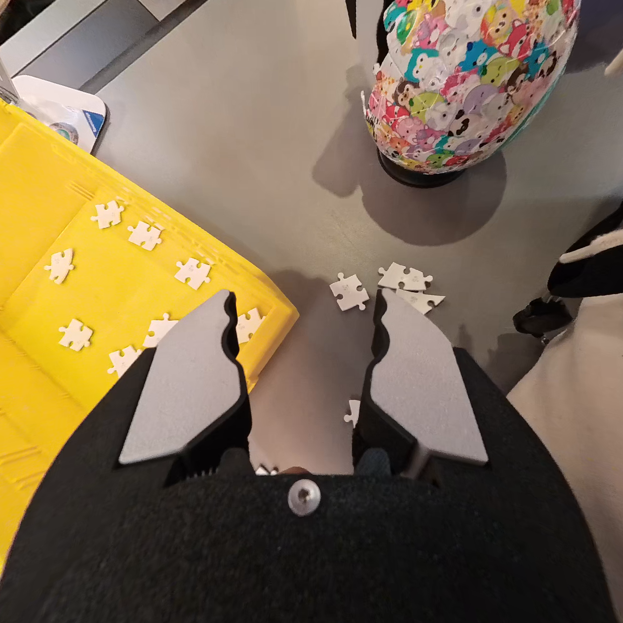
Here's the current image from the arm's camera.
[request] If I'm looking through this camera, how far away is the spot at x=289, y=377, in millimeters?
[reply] approx. 241 mm
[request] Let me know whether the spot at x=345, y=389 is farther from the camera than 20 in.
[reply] no
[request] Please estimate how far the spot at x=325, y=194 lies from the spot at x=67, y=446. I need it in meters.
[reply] approx. 0.261 m
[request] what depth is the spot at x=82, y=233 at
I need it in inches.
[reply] approx. 11.5 in
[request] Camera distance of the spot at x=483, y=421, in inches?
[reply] approx. 2.6 in
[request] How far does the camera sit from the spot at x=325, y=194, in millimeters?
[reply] approx. 266 mm
